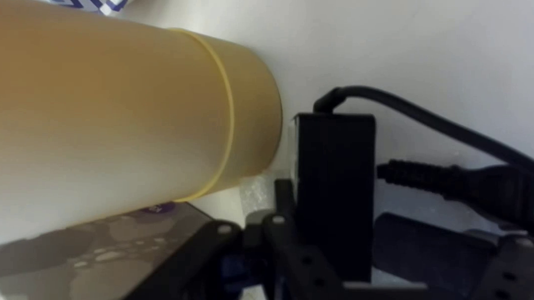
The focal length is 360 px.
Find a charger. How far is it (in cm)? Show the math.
Position in the image: (336, 181)
Edges: (294, 196), (373, 198)
Span in pixels = √((373 - 294)² + (198 - 196)²) = 79 px
Physical span ≈ 3.1 cm
Distance from the camera = focal length × physical span / span in pixels = 360 × 3.1 / 79 = 14.1 cm
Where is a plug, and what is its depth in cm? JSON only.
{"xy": [480, 184], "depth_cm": 13.6}
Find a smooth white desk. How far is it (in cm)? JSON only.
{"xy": [435, 42], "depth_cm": 15.8}
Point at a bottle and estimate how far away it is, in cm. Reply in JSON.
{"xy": [112, 122], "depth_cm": 12.2}
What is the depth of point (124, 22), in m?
0.14
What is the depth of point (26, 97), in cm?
10.2
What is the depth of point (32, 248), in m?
0.18
